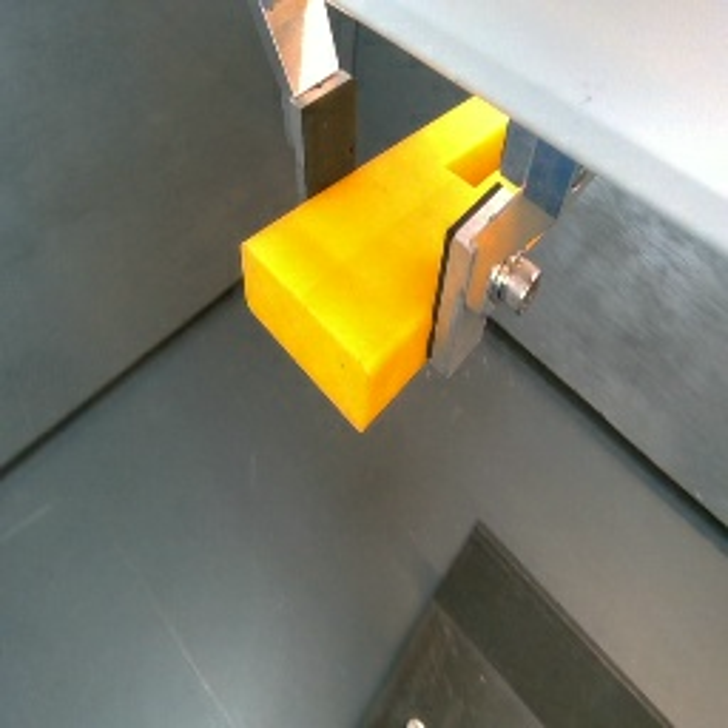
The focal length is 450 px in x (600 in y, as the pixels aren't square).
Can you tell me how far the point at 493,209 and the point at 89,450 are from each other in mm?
254

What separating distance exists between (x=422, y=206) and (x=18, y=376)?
0.23 metres

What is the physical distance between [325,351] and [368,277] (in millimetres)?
23

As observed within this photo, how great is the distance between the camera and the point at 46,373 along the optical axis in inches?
10.04

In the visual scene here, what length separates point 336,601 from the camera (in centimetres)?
23.8

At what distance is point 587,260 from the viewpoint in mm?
299

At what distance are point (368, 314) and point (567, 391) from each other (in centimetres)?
23.8

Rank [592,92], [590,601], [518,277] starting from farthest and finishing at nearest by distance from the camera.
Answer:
[590,601]
[518,277]
[592,92]

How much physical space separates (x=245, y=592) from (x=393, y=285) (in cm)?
16.3

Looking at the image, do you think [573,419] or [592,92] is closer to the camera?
[592,92]

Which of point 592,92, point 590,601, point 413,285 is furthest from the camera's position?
point 590,601

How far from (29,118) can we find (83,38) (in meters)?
0.05

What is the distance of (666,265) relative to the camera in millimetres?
281

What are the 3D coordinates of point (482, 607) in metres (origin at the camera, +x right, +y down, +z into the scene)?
(0.064, 0.091, 0.225)

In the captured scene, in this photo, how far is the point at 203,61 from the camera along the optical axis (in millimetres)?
297

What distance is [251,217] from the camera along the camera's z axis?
325 mm

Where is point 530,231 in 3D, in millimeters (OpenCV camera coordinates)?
(45, -26, 113)

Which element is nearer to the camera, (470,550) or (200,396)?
(470,550)

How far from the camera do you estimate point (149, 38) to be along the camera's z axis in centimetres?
27.7

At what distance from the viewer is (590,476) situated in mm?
286

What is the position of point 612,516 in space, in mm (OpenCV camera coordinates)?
(160, 70, 275)

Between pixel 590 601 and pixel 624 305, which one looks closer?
pixel 590 601

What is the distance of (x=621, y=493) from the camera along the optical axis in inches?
11.12
